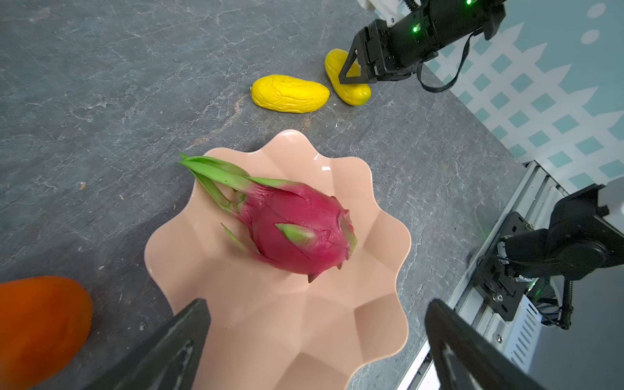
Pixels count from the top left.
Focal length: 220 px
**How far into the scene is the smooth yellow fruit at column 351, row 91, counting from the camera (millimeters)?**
Approximately 388 millimeters.

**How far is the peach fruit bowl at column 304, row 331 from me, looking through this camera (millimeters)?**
Depth: 223 millimeters.

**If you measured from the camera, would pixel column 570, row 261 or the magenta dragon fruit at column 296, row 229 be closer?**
The magenta dragon fruit at column 296, row 229 is closer to the camera.

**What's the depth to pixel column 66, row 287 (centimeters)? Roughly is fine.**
I'd estimate 17 centimeters.

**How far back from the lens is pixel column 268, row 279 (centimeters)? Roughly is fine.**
It's 25 centimeters away.

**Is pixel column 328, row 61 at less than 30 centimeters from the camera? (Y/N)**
N

